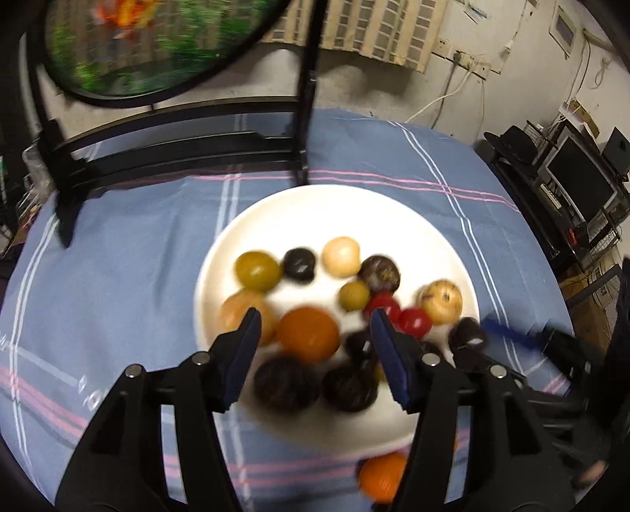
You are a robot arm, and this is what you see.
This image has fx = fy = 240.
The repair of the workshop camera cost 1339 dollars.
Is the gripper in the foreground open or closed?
The gripper is open.
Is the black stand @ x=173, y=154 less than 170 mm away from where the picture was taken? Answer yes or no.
No.
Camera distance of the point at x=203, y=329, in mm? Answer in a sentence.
The z-distance from the camera to the point at x=203, y=329 is 155 mm.
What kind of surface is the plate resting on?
A table with a striped blue cloth
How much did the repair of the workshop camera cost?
The repair cost 1339 dollars.
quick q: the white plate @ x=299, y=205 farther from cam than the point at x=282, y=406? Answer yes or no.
Yes.
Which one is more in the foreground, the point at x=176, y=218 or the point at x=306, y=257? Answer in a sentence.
When the point at x=176, y=218 and the point at x=306, y=257 are compared by distance to the camera, the closer is the point at x=306, y=257.
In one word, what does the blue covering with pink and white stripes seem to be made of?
Fabric
